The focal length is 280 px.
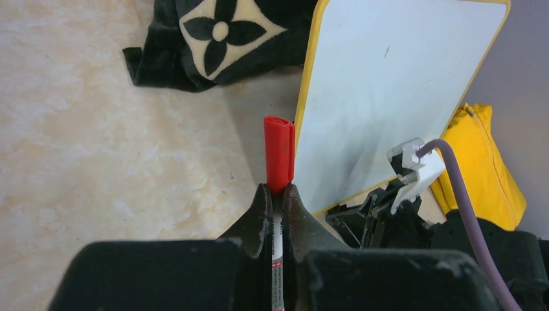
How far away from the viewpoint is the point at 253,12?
33.1cm

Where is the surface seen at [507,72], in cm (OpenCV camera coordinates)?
(52.4, -19.0, 63.5)

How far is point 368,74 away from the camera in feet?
0.974

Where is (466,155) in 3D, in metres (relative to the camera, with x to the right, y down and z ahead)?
(0.374, -0.001, 0.554)

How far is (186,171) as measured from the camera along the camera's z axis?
1.169ft

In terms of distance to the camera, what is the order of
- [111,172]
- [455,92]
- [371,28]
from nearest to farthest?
[371,28] → [111,172] → [455,92]

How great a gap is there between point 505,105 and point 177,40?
724 millimetres

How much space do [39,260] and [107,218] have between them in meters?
0.065

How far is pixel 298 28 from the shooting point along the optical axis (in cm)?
36.6

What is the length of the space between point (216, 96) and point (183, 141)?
0.299 feet

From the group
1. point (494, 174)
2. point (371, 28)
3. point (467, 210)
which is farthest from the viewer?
point (494, 174)

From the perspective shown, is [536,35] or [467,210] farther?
[536,35]

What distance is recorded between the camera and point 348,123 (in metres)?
0.323

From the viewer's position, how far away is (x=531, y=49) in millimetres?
593

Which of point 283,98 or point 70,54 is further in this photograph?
point 283,98

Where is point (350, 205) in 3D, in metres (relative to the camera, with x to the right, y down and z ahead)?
(0.114, 0.080, 0.445)

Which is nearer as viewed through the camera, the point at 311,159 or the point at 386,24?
the point at 386,24

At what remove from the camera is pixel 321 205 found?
1.277ft

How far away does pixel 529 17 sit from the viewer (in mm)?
588

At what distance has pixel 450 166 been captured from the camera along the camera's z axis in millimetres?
238

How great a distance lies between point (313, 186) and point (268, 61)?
0.187 m

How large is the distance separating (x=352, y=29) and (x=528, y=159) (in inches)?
25.30

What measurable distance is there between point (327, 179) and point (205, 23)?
0.814 feet
